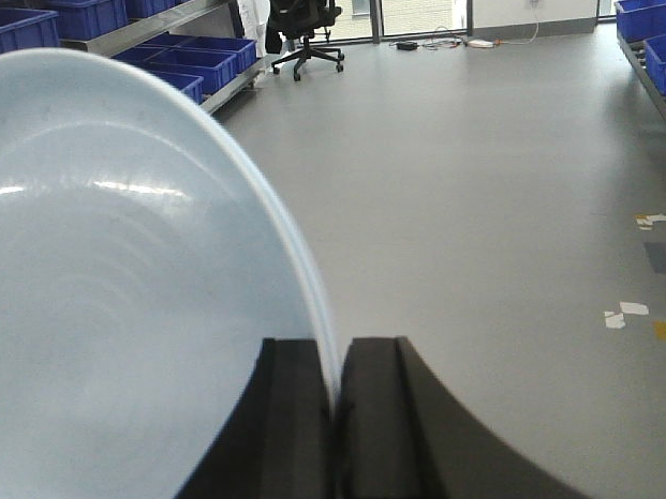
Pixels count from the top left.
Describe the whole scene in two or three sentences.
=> A large, pale, smooth rounded object fills the left side of the view, with dark gripper parts at the bottom. Behind it is a wide, mostly empty grey floor with a few small patches on the right. Racks of bins stand along the sides, and an office chair is near the far end.
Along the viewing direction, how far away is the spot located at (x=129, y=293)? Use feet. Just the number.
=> 0.5
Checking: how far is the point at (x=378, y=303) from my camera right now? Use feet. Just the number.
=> 5.5
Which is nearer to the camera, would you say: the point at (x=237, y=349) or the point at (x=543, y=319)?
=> point at (x=237, y=349)
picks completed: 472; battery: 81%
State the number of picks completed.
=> 472 picks
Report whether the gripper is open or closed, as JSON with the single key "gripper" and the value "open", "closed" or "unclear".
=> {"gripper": "closed"}
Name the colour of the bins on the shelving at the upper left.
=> Blue
